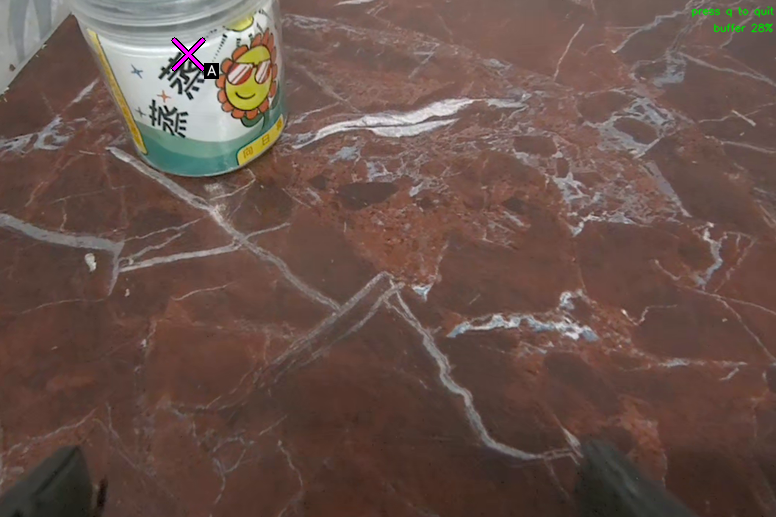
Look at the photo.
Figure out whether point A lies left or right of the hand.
left

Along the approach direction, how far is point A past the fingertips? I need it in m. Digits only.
0.13

